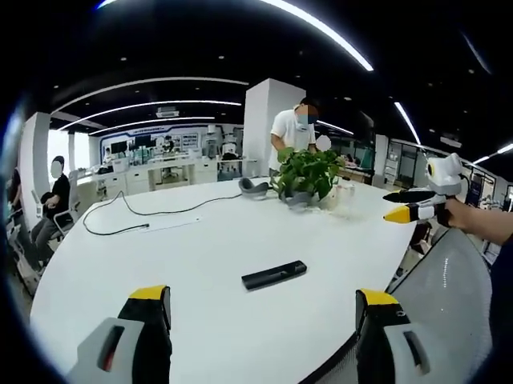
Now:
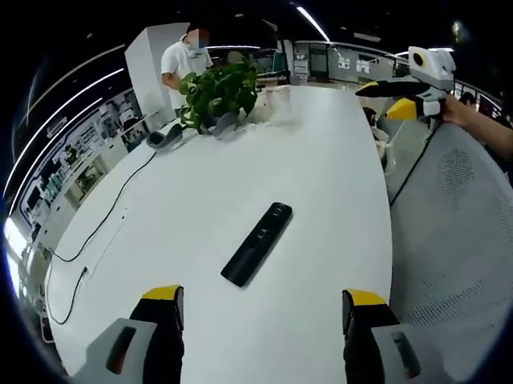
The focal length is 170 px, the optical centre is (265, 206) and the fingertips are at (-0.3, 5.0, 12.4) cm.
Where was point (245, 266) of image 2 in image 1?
[258, 281]
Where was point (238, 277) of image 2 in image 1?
[250, 285]
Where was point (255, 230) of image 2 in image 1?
[277, 268]
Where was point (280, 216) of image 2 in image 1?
[298, 269]
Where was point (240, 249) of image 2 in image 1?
[262, 272]
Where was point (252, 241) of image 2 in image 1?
[272, 272]
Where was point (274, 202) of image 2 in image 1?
[298, 260]
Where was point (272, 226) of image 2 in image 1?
[289, 271]
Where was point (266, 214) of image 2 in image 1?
[289, 264]
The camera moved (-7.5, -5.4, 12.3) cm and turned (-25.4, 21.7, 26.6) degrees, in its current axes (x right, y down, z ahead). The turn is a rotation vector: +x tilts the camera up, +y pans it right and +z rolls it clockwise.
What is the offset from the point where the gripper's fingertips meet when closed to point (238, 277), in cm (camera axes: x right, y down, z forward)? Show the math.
Match in image 1: (250, 285)
Lens distortion: small
With the camera's turn undone = (250, 285) rotated by (25.4, -21.7, -26.6) degrees = (207, 222)
Parallax in y = 222 - 277 = -55 px
Pixels from centre = 222 - 206 = 16 px
Depth = (focal length * move down - pixels from centre * move ahead) / parallax = (170 * (-5.4) - 16 * 12.3) / (-55) = (-918 - 196.8) / (-55) = -1114.8 / (-55) = 20.3 cm
Right of the camera: about -3.5 cm
Down from the camera: about 9.1 cm
From the fingertips = (right, down, depth) - fingertips = (-3.5, 9.1, 20.3) - (-0.3, 5.0, 12.4) = (-3.2, 4.1, 7.9) cm
Would closing now pinch that exact spot? no
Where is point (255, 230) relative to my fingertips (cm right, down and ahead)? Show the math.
Match in image 1: (277, 268)
Lens distortion: too large to triangulate
Depth: about 25.6 cm
Right of the camera = (x - centre x) * depth / focal length = (255 - 265) * 25.6 / 170 = -1.5 cm
Down from the camera = (y - centre y) * depth / focal length = (230 - 206) * 25.6 / 170 = 3.6 cm
From the fingertips = (right, down, depth) - fingertips = (-1.5, 3.6, 25.6) - (-0.3, 5.0, 12.4) = (-1.2, -1.4, 13.2) cm
Would closing now pinch that exact spot? no
